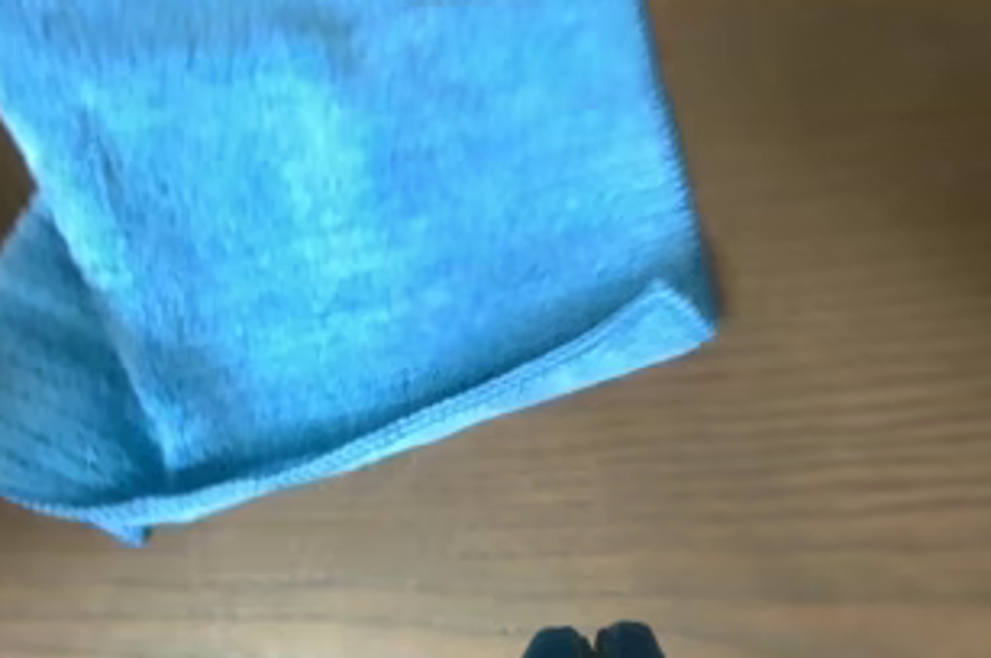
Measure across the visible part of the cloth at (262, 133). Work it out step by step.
Physical size ≈ 16.4 cm
Edges: (17, 144), (665, 116)
Apparent size = √((665 − 17)² + (144 − 116)²) = 649 px
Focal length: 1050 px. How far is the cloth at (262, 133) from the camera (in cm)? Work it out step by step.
Distance from the camera = focal length × physical size / apparent size = 1050 × 16.4 / 649 = 26.5 cm
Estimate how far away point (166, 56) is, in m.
0.261
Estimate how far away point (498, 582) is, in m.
0.273
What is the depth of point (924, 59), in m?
0.282
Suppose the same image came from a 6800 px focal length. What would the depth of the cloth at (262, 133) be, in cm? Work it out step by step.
Distance from the camera = focal length × physical size / apparent size = 6800 × 16.4 / 649 = 171.8 cm
